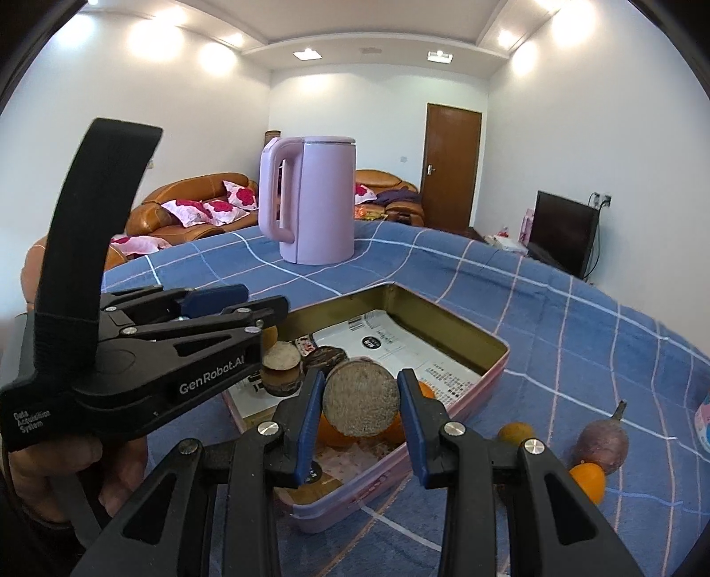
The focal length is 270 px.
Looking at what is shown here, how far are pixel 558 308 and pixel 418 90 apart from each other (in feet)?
14.552

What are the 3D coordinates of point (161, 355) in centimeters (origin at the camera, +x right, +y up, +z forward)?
(-6.6, -1.7, 7.2)

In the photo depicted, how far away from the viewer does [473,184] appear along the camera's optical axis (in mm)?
3736

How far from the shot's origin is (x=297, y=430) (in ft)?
0.247

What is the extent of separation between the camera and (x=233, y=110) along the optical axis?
2827mm

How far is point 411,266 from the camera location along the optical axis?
43.1 centimetres

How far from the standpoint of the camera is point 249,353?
0.100 meters

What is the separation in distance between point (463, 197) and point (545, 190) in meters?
2.231

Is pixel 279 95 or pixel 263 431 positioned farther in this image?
pixel 279 95

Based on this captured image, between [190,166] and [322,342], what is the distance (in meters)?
3.432

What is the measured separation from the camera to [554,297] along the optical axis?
0.310 meters

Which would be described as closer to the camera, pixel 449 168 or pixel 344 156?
pixel 344 156

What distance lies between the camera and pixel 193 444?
0.061 meters

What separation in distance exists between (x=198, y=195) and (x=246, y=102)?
206.9 centimetres

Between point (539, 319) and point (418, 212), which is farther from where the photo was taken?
point (418, 212)

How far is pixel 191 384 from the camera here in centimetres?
7.5

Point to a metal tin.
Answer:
(496,355)

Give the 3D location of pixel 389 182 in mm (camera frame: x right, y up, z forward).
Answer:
(445, 1749, 3574)
